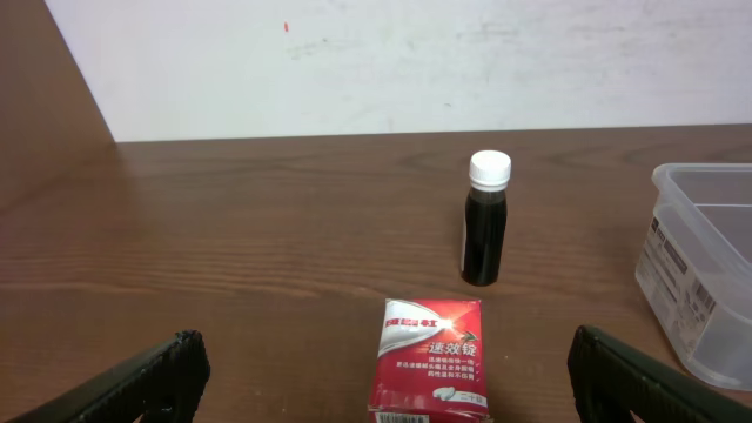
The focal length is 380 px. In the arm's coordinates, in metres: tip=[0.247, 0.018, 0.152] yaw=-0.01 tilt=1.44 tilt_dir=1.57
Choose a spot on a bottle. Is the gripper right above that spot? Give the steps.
Bottle: pixel (484, 205)
Going straight down, the gripper lands: below the image
Offset right in the image ≈ 0.077 m
Offset up in the image ≈ 0.183 m
Image right, in the arm's axes = (cos(yaw), sin(yaw)) = (cos(-0.01), sin(-0.01)) = (1.000, -0.010)
Image up, in the arm's axes = (-sin(yaw), cos(yaw)) = (0.010, 1.000)
Move = offset right × image right + offset up × image up = 0.077 × (1.000, -0.010) + 0.183 × (0.010, 1.000) = (0.079, 0.182) m
Goal = tip + move = (0.247, 0.018) + (0.079, 0.182) = (0.326, 0.200) m
Length of the move = √(0.079² + 0.182²) = 0.198 m
Lined up (within 0.02 m)? 0.198 ≥ 0.02, so no
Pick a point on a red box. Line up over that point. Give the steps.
Red box: pixel (429, 383)
Going straight down, the gripper lands: below the image
Offset right in the image ≈ 0.022 m
Offset up in the image ≈ 0.053 m
Image right, in the arm's axes = (cos(yaw), sin(yaw)) = (cos(-0.01), sin(-0.01)) = (1.000, -0.010)
Image up, in the arm's axes = (-sin(yaw), cos(yaw)) = (0.010, 1.000)
Move = offset right × image right + offset up × image up = 0.022 × (1.000, -0.010) + 0.053 × (0.010, 1.000) = (0.023, 0.053) m
Goal = tip + move = (0.247, 0.018) + (0.023, 0.053) = (0.270, 0.071) m
Length of the move = √(0.023² + 0.053²) = 0.058 m
Already lined up (within 0.02 m)? 0.058 ≥ 0.02, so no
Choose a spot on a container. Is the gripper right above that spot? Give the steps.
Container: pixel (693, 274)
Going straight down, the gripper lands: below the image
Offset right in the image ≈ 0.189 m
Offset up in the image ≈ 0.111 m
Image right, in the arm's axes = (cos(yaw), sin(yaw)) = (cos(-0.01), sin(-0.01)) = (1.000, -0.010)
Image up, in the arm's axes = (-sin(yaw), cos(yaw)) = (0.010, 1.000)
Move = offset right × image right + offset up × image up = 0.189 × (1.000, -0.010) + 0.111 × (0.010, 1.000) = (0.190, 0.109) m
Goal = tip + move = (0.247, 0.018) + (0.190, 0.109) = (0.437, 0.127) m
Length of the move = √(0.190² + 0.109²) = 0.219 m
Lined up (within 0.02 m)? 0.219 ≥ 0.02, so no
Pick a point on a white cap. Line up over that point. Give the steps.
White cap: pixel (489, 162)
Going straight down, the gripper lands: below the image
Offset right in the image ≈ 0.078 m
Offset up in the image ≈ 0.188 m
Image right, in the arm's axes = (cos(yaw), sin(yaw)) = (cos(-0.01), sin(-0.01)) = (1.000, -0.010)
Image up, in the arm's axes = (-sin(yaw), cos(yaw)) = (0.010, 1.000)
Move = offset right × image right + offset up × image up = 0.078 × (1.000, -0.010) + 0.188 × (0.010, 1.000) = (0.080, 0.187) m
Goal = tip + move = (0.247, 0.018) + (0.080, 0.187) = (0.327, 0.205) m
Length of the move = √(0.080² + 0.187²) = 0.203 m
Already lined up (within 0.02 m)? 0.203 ≥ 0.02, so no
